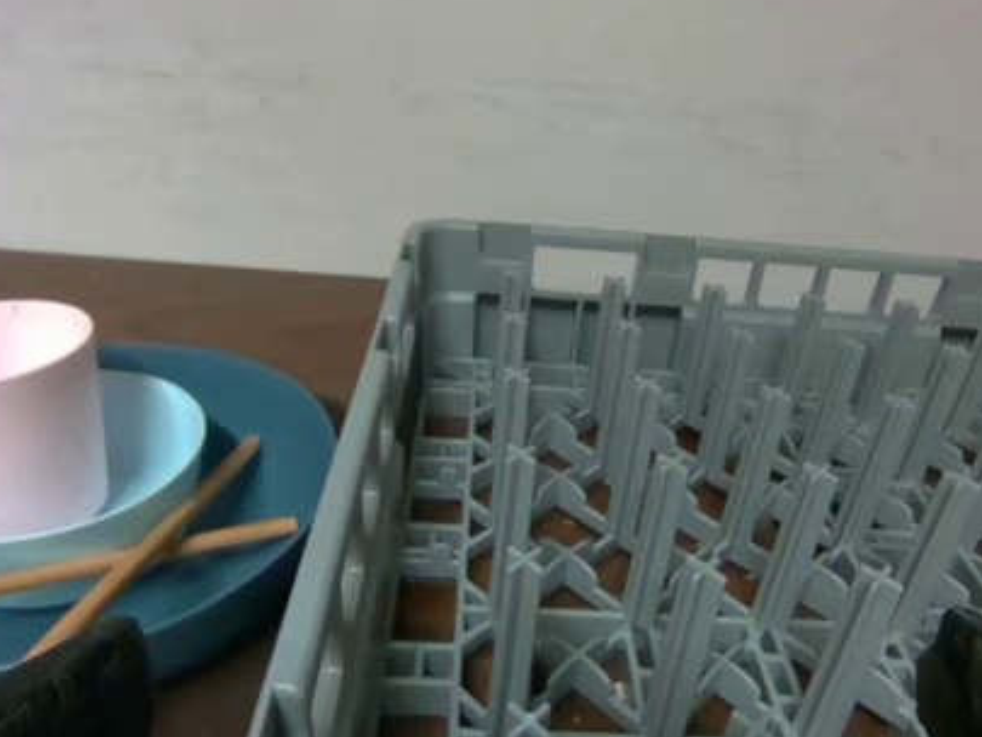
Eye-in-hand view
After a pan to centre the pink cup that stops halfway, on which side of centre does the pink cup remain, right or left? Left.
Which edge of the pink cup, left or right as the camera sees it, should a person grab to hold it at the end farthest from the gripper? Left.
